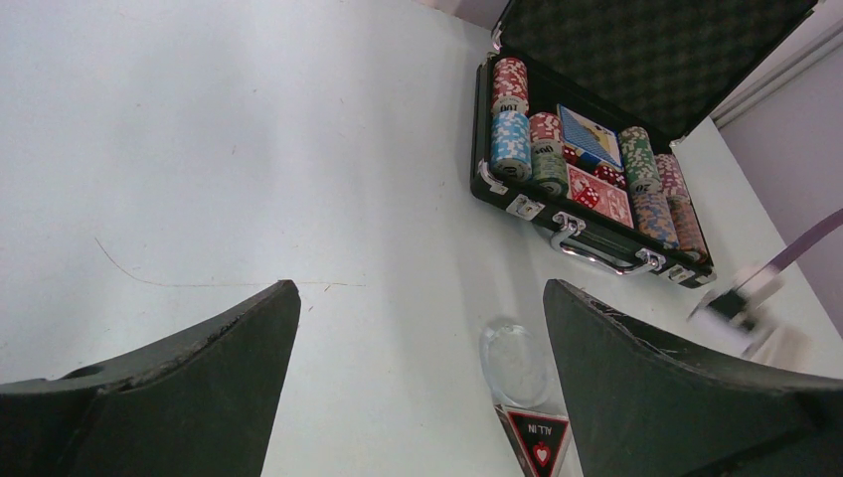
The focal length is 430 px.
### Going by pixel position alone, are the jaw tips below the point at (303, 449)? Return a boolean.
False

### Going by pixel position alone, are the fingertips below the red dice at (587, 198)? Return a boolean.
True

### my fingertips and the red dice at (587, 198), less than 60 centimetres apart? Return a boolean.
True

